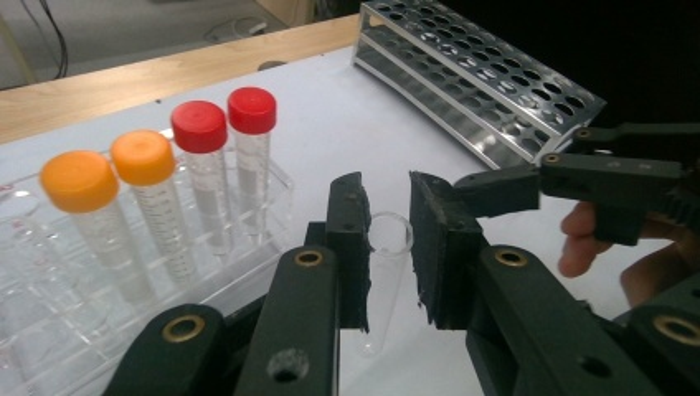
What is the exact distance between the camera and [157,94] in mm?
370

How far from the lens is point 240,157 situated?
17.2cm

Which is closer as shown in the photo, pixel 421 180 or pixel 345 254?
pixel 345 254

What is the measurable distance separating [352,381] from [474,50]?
1.054ft

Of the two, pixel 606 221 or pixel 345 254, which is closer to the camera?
pixel 345 254

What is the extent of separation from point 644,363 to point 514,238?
266 millimetres

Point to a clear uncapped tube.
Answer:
(385, 254)

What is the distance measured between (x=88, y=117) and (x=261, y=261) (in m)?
0.234

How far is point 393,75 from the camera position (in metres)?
0.403

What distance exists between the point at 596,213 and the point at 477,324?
12.3 cm

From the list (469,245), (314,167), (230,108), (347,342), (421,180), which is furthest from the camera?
(314,167)

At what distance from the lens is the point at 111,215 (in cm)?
13.5

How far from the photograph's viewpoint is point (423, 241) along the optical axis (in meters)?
0.095

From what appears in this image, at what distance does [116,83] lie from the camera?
1.211 ft

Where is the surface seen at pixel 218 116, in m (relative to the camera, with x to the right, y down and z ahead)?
(-0.052, -0.033, 0.143)

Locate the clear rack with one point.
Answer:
[273, 205]

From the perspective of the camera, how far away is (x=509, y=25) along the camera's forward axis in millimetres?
800

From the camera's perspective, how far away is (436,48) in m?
0.346

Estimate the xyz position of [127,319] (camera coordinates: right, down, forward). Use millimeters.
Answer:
(-118, 64, 189)
